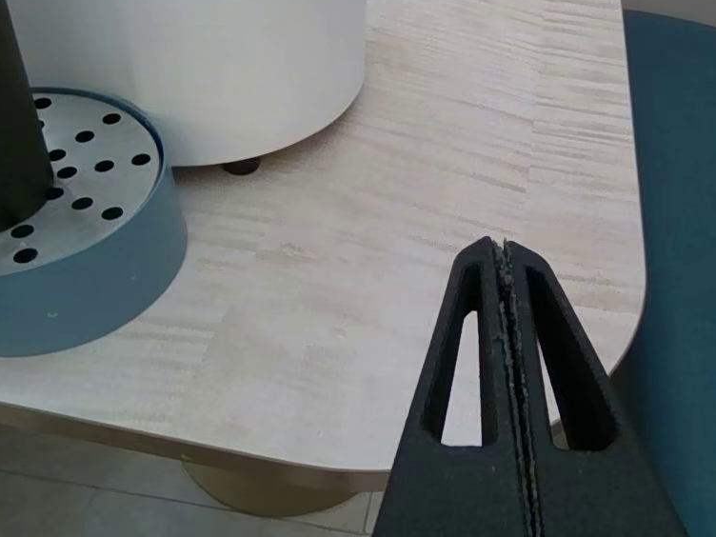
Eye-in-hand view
distance the drip tray @ (88, 182) and the point at (507, 42)
Answer:
Approximately 12.7 in
farther from camera: the drip tray @ (88, 182) than the point at (649, 38)?
Answer:
No
Measure the straight-line distance from the point at (242, 48) to the point at (649, 38).
Answer:
Approximately 41.7 in
depth of the point at (579, 69)
Answer:
Approximately 17.3 in
Less than 30 in between the lens and the point at (63, 492)?
Answer:
No
Is the separation between the point at (507, 42) and the camera under 9 in?
Answer:
No
Please tell me whether the point at (421, 87) or the point at (693, 18) is farther from the camera.
Answer:
The point at (693, 18)
Camera-to-point at (242, 48) range?
Answer:
Approximately 11.4 in
